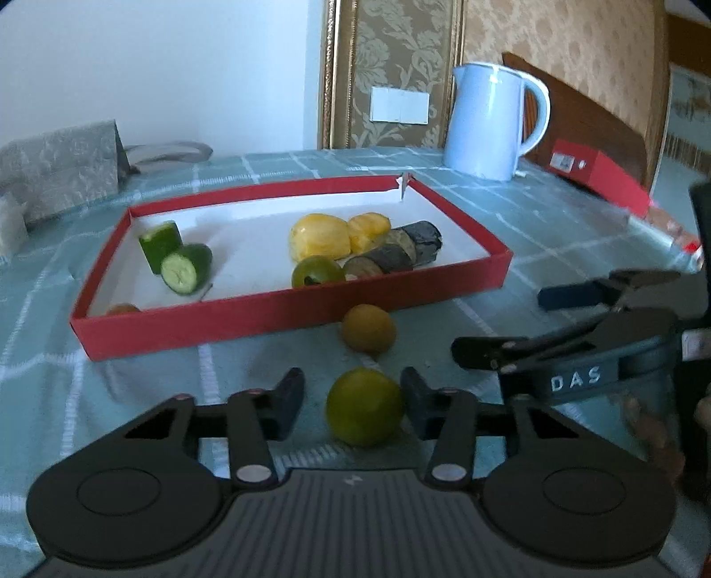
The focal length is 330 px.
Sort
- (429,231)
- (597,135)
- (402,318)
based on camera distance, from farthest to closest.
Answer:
(597,135)
(429,231)
(402,318)

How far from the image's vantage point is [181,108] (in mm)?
587

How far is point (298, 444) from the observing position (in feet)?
0.455

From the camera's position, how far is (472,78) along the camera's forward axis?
495 millimetres

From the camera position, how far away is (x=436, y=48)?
670 mm

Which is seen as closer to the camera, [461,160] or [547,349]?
[547,349]

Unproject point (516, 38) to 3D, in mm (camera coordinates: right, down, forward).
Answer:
(560, -884, 777)

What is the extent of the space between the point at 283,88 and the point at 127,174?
16.35 inches

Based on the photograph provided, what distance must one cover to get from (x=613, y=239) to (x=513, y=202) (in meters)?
0.185

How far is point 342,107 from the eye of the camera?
2.190ft

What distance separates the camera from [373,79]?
0.664 meters

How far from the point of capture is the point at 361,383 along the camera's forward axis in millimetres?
128

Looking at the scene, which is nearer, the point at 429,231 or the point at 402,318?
the point at 402,318

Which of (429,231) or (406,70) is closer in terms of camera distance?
(429,231)

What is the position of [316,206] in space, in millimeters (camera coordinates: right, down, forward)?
(-39, -97, 348)

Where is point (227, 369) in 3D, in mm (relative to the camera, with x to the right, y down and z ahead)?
(-69, 40, 171)

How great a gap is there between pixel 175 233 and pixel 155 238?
0.058ft

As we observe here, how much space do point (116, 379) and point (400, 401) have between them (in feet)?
0.515

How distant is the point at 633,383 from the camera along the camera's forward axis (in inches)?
3.55

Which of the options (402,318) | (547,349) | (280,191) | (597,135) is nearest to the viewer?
(547,349)

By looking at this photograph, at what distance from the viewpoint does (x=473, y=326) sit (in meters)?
0.215

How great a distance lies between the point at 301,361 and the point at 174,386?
0.240 feet

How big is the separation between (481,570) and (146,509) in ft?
0.189
